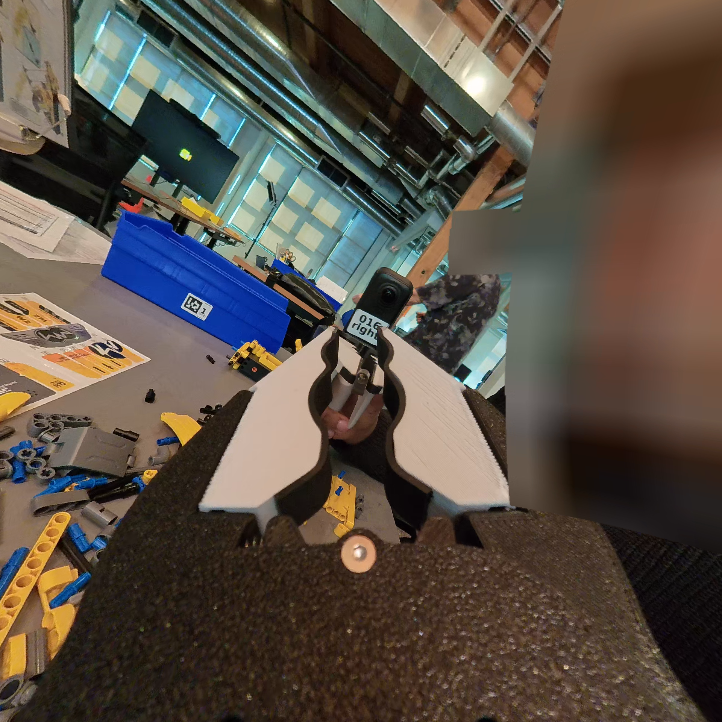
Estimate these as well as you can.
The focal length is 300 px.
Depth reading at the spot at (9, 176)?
The depth is 1.364 meters.
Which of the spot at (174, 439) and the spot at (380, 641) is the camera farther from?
the spot at (174, 439)
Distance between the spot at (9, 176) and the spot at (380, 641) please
approx 2.240 meters
